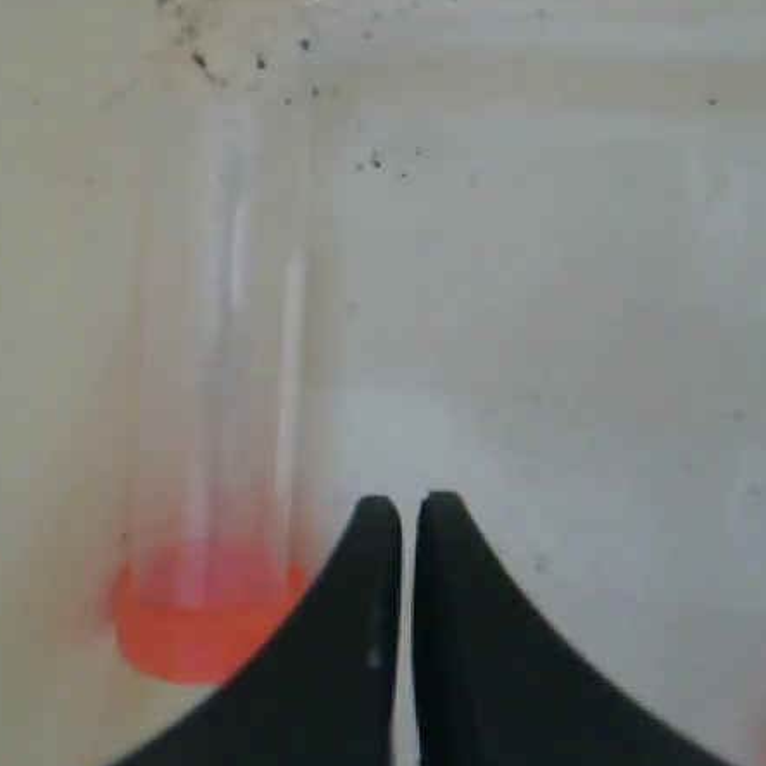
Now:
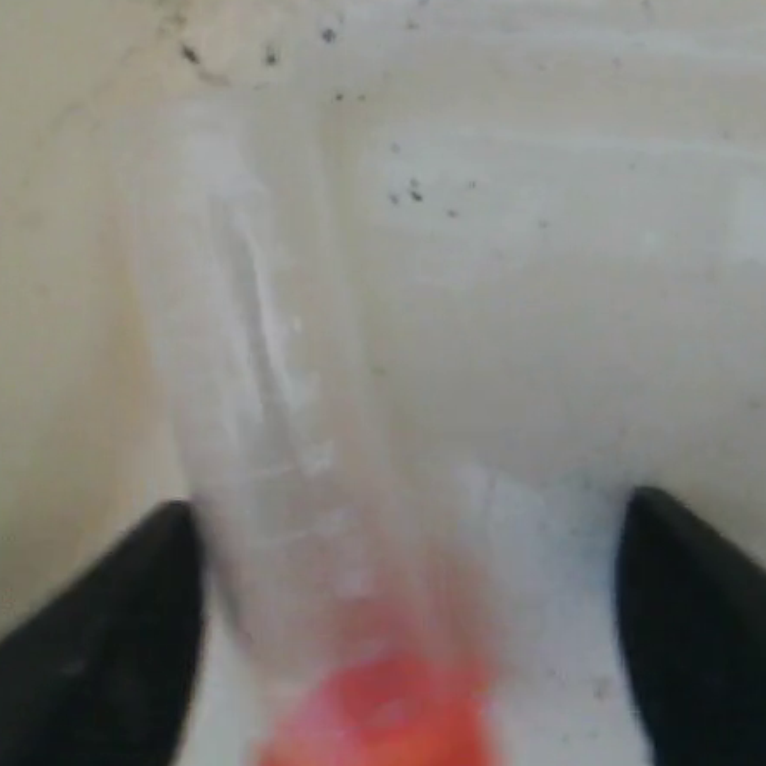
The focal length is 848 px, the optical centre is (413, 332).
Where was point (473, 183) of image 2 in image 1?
[419, 152]
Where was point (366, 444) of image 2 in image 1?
[343, 369]
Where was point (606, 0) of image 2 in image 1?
[510, 8]
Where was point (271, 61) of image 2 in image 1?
[261, 66]
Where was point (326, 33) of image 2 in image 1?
[304, 43]
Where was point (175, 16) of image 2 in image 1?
[189, 28]
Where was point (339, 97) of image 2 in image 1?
[314, 92]
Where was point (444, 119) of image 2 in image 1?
[395, 103]
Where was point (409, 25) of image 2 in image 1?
[366, 33]
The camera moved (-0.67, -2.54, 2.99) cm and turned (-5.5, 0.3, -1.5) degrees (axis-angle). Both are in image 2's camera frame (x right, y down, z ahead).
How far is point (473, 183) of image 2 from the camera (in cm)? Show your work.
In image 1: (419, 152)
Lens distortion: small
Corrected for the turn = (419, 152) rotated by (5.5, -0.3, 1.5) degrees = (421, 65)
Shift in y = 65 - 183 = -118 px
Pixels from centre = 65 - 332 = -267 px
Depth = (focal length * move down - pixels from centre * move ahead) / shift = (848 * (-2.54) - (-267) * 2.99) / (-118) = (-2153.92 - (-798.33)) / (-118) = -1355.59 / (-118) = 11.5 cm
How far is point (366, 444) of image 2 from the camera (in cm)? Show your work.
In image 1: (343, 369)
Lens distortion: small
Corrected for the turn = (343, 369) rotated by (5.5, -0.3, 1.5) degrees = (339, 286)
Shift in y = 286 - 444 = -158 px
Pixels from centre = 286 - 332 = -46 px
Depth = (focal length * move down - pixels from centre * move ahead) / shift = (848 * (-2.54) - (-46) * 2.99) / (-158) = (-2153.92 - (-137.54)) / (-158) = -2016.38 / (-158) = 12.8 cm
